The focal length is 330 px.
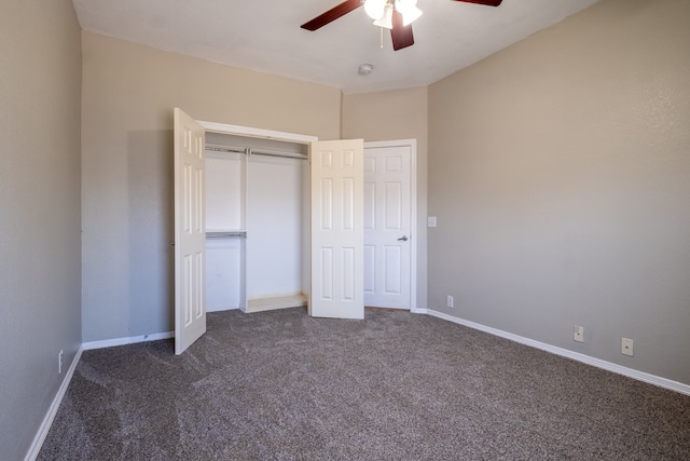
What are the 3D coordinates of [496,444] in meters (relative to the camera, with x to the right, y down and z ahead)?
(0.76, 1.08, 1.64)

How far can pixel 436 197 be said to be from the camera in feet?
12.8

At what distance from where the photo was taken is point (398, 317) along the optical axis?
382 centimetres

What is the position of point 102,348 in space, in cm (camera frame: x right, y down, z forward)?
(-215, 104, 288)

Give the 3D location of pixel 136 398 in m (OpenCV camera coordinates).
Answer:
(-1.31, 1.06, 2.04)

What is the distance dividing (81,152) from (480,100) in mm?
3791

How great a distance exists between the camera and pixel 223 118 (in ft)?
11.3

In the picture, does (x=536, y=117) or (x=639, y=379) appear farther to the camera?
(x=536, y=117)

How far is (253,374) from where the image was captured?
238cm

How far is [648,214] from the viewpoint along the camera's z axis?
225cm

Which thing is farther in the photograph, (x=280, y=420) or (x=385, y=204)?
(x=385, y=204)

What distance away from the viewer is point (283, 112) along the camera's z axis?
3.81 metres

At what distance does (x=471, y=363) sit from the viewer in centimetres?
259

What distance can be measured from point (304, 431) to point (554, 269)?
2.39 metres

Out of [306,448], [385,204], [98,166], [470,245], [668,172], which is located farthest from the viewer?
[385,204]

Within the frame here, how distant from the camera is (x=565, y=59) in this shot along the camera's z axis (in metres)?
2.69

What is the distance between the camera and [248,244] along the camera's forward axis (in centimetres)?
436

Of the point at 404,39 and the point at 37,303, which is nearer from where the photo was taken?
the point at 37,303

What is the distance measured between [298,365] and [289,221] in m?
2.43

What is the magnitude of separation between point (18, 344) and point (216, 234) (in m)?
2.63

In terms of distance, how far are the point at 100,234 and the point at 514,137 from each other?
3.90m

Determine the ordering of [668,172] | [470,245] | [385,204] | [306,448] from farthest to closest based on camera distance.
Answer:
[385,204], [470,245], [668,172], [306,448]

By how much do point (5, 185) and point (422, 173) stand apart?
11.8ft
